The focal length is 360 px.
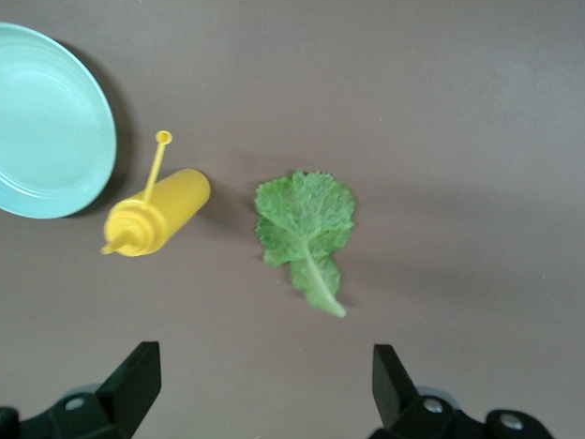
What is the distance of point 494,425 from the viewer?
9.4 cm

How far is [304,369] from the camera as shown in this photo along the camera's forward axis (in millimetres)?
489

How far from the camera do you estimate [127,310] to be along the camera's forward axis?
474mm

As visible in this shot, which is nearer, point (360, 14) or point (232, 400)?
point (360, 14)

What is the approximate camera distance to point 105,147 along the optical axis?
393mm

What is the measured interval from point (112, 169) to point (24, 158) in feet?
0.37

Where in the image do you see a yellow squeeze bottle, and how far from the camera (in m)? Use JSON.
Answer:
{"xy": [157, 214], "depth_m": 0.284}

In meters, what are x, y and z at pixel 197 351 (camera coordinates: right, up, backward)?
(-0.128, -0.178, -0.489)

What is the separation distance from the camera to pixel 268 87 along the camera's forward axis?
0.38 meters

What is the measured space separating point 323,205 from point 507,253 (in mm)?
227

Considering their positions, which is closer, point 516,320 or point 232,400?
point 516,320

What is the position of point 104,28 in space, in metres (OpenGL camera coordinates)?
(-0.192, 0.195, -0.369)

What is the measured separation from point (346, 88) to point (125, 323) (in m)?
0.41

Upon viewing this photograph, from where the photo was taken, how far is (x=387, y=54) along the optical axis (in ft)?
1.20

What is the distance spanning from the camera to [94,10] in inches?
14.35

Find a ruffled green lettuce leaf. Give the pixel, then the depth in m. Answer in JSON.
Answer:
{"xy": [305, 224], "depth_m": 0.403}

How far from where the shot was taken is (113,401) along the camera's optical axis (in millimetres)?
113

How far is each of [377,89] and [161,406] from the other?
51.4 cm

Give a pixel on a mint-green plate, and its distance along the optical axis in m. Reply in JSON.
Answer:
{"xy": [37, 125], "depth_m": 0.398}
